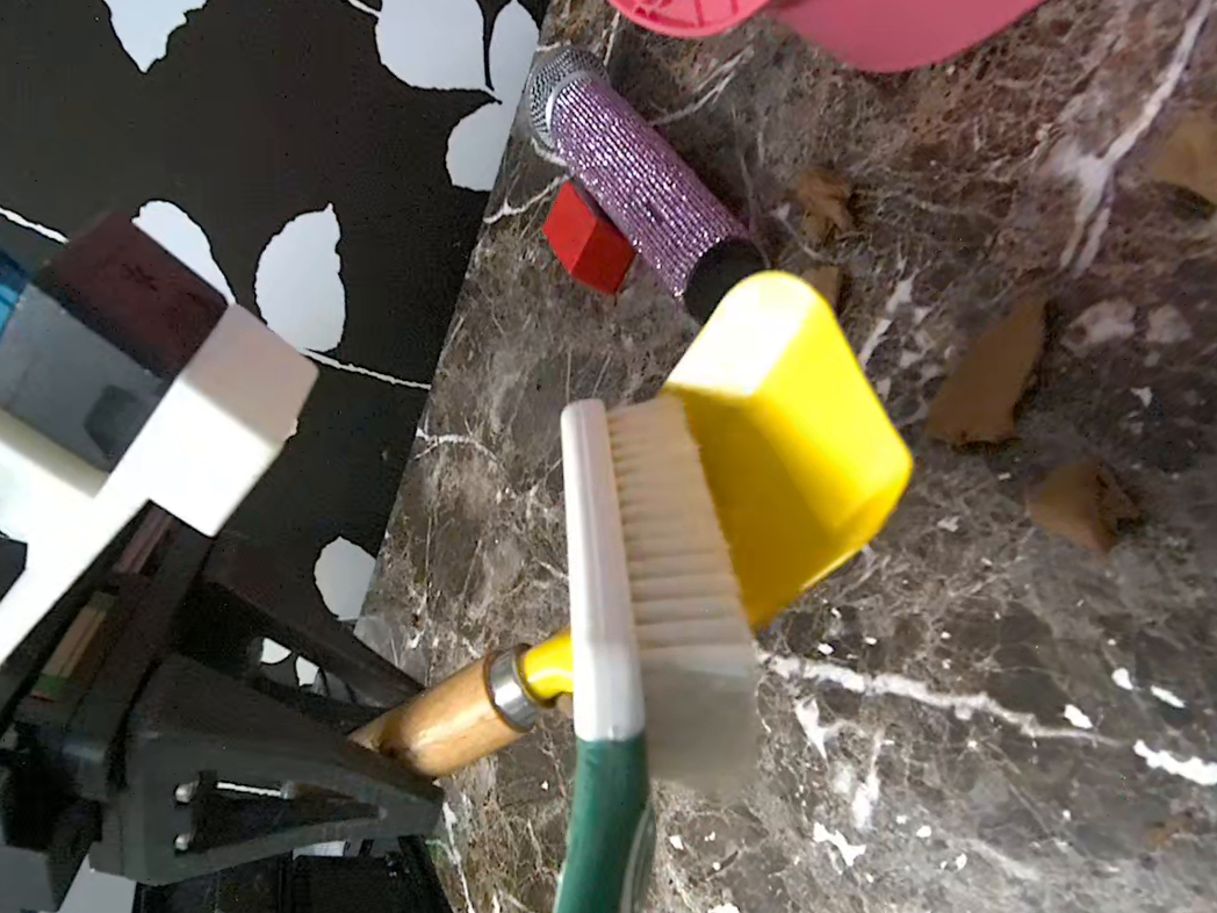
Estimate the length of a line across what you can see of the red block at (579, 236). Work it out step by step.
Physical size ≈ 5.8 cm
Opposite edges: (552, 206), (623, 285)
Apparent size = √((623 - 552)² + (285 - 206)²) = 106 px
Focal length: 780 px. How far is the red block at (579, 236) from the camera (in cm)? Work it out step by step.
Distance = focal length × physical size / apparent size = 780 × 5.8 / 106 = 42.7 cm
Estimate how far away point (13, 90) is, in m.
0.517
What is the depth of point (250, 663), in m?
0.220
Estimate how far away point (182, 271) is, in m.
0.149
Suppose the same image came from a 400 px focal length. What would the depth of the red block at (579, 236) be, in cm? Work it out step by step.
Distance = focal length × physical size / apparent size = 400 × 5.8 / 106 = 21.9 cm
